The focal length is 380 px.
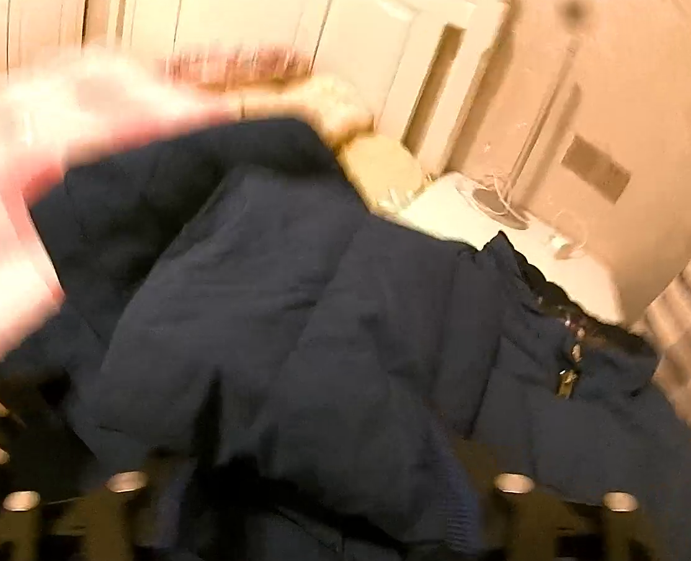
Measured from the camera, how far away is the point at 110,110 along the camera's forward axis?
11.57 inches

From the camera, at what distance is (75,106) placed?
27.4 cm

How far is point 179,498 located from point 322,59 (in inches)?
41.36

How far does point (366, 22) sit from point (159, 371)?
0.971 meters

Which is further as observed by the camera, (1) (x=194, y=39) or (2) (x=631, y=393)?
(1) (x=194, y=39)

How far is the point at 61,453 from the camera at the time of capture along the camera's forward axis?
0.333 ft

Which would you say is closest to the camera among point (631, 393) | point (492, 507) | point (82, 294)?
point (492, 507)

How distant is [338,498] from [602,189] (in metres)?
0.949

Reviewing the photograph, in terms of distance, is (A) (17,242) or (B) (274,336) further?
(A) (17,242)

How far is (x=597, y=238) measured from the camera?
80.7cm

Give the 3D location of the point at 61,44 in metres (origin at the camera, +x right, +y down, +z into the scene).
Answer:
(-1.306, -1.178, 1.167)

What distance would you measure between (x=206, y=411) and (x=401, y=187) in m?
0.734

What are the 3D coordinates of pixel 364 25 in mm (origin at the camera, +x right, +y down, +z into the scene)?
(57, -641, 802)

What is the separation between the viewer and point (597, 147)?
2.343 ft

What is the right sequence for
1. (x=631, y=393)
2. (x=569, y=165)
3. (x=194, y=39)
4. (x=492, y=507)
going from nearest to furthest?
(x=492, y=507) → (x=631, y=393) → (x=569, y=165) → (x=194, y=39)

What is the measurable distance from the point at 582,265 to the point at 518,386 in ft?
2.342

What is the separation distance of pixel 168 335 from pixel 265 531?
77 mm

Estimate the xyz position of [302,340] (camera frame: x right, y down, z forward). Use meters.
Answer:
(-0.013, 0.019, 0.118)

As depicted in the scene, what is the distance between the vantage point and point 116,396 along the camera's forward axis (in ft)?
0.337

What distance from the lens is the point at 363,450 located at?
101 millimetres

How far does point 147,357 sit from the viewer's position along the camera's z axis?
0.109 meters

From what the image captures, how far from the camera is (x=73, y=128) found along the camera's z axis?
26.1 centimetres

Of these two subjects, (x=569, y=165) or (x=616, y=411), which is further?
(x=569, y=165)
